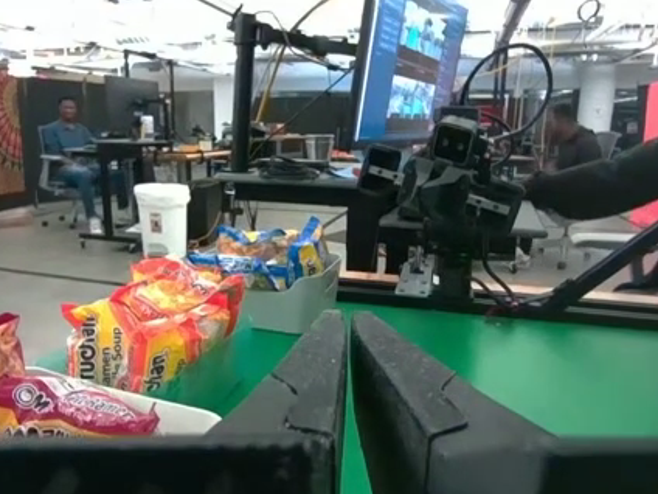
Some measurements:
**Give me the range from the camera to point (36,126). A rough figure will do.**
around 5.2 m

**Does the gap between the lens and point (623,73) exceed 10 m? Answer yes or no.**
no

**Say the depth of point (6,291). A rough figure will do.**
around 3.3 m

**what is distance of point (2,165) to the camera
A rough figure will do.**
around 5.0 m

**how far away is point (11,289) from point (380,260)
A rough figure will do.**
around 3.1 m

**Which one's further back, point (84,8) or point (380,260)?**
point (84,8)

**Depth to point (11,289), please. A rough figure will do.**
around 3.3 m

